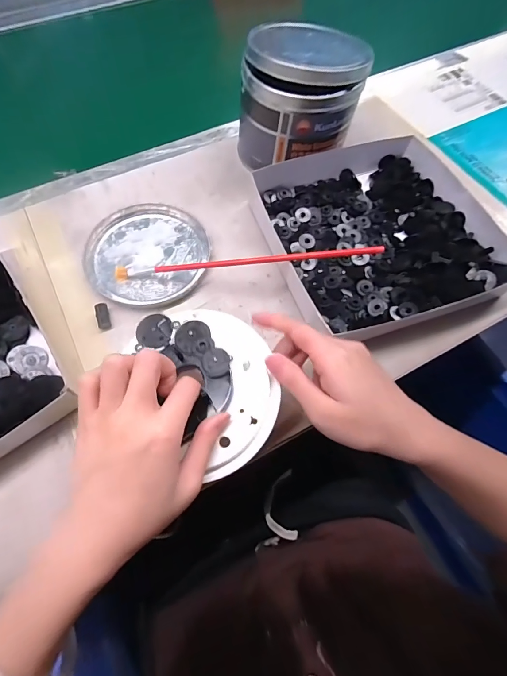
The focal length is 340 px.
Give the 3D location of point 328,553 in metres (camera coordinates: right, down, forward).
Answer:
(0.076, 0.227, 0.374)

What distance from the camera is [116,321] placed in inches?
12.56

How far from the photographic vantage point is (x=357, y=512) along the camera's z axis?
0.485m

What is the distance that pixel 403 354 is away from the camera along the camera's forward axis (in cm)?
32.4

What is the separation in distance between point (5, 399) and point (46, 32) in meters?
1.092

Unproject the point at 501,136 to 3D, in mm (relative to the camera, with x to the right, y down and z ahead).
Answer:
(323, -268, 475)

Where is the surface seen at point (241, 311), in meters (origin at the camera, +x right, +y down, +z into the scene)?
(-0.014, -0.027, 0.338)

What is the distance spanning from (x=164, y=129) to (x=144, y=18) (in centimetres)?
29.5

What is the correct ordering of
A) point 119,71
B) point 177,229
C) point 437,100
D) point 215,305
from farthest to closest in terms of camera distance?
point 119,71
point 437,100
point 177,229
point 215,305

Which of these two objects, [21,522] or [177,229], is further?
[177,229]

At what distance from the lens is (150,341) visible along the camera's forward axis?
0.252m

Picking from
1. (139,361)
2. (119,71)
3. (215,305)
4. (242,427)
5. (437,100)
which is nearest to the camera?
(139,361)

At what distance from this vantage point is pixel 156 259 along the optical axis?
35.0 centimetres

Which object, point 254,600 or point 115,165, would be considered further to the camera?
point 115,165

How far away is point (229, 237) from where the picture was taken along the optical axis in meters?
0.370

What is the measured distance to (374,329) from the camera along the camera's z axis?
315mm

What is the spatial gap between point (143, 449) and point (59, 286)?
0.238 metres

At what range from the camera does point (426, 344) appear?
0.333 meters

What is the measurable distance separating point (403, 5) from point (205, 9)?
985mm

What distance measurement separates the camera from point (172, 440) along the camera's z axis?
0.184 m

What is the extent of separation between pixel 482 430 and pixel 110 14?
137.7 cm

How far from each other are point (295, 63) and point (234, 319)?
0.810 feet

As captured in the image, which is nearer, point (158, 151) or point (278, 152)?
point (278, 152)
